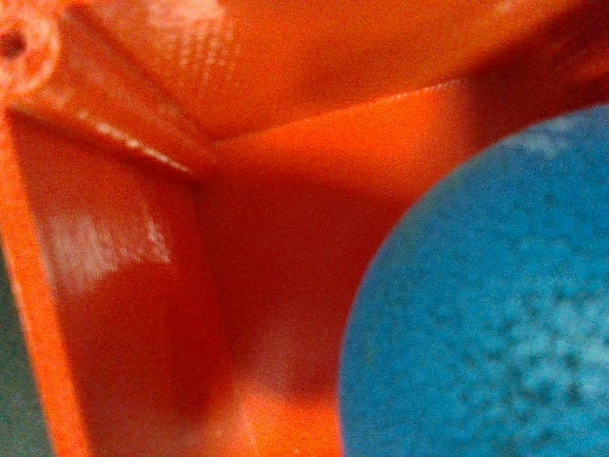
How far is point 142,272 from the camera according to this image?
0.088 metres

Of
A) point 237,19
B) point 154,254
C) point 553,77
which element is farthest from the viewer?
point 553,77

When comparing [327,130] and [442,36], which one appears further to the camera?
[327,130]

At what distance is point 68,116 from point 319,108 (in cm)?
7.4

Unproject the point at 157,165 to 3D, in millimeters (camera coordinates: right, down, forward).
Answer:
(-26, -11, 100)

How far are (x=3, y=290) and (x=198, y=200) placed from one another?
0.166 feet

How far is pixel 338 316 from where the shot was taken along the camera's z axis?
137 mm

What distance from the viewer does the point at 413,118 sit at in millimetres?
137

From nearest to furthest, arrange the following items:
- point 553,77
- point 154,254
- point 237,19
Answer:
point 237,19
point 154,254
point 553,77

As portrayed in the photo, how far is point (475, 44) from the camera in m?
0.114

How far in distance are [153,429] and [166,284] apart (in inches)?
1.11

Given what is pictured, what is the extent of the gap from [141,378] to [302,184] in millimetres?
70

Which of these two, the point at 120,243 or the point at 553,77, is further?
the point at 553,77

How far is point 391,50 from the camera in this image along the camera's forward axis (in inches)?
4.06

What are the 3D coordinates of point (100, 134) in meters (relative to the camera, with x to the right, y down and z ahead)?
(-0.026, -0.012, 0.073)

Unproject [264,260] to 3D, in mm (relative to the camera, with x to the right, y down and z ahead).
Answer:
(-10, 7, 137)

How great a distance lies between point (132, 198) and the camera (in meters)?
0.091

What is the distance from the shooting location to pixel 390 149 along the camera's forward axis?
0.137m

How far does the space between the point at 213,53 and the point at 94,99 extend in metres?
0.022

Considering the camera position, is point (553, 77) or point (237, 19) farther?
point (553, 77)

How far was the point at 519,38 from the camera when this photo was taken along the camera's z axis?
11.9 cm

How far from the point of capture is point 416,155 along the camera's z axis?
0.448 ft

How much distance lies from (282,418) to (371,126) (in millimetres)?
72
